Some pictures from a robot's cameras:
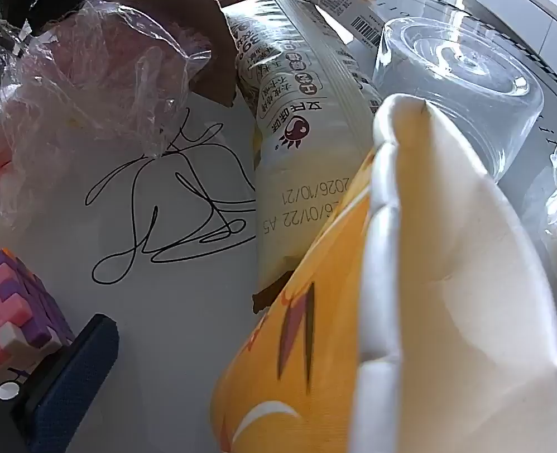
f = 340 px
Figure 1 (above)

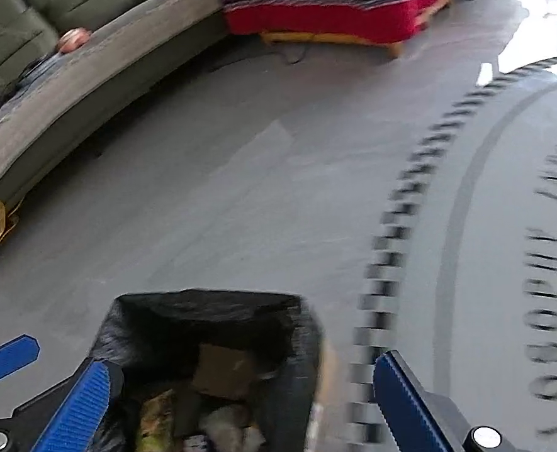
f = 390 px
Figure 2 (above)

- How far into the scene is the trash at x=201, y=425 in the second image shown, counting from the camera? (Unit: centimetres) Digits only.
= 59.1
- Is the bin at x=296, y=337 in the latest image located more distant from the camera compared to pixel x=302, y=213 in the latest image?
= no
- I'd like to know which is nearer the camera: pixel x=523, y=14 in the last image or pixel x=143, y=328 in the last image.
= pixel x=143, y=328 in the last image
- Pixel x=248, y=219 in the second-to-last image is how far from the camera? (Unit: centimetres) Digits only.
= 13.9
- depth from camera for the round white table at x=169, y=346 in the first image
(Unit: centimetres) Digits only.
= 10.9
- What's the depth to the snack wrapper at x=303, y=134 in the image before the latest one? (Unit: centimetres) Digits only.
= 10.7
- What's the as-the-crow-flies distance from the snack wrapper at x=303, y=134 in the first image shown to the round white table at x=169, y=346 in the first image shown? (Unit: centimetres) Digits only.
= 8.4
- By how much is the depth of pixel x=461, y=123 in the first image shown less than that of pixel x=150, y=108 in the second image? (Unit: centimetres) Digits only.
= 154.8
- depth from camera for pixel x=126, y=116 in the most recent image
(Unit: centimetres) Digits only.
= 171.2
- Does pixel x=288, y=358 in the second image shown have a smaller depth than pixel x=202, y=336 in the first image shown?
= no
